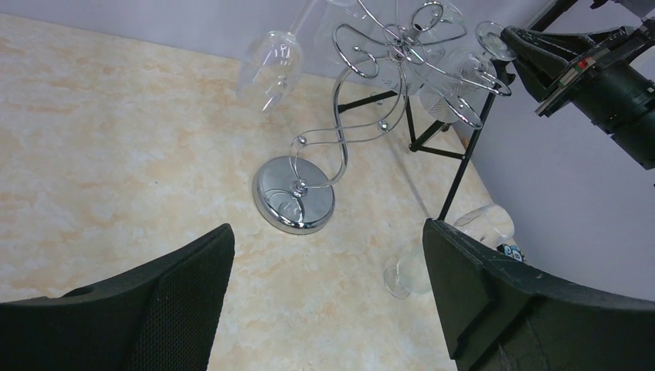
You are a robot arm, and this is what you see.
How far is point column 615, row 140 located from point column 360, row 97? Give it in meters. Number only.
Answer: 0.570
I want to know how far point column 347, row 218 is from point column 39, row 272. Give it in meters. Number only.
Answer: 0.432
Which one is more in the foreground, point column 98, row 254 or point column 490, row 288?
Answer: point column 490, row 288
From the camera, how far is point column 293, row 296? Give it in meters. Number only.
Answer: 0.488
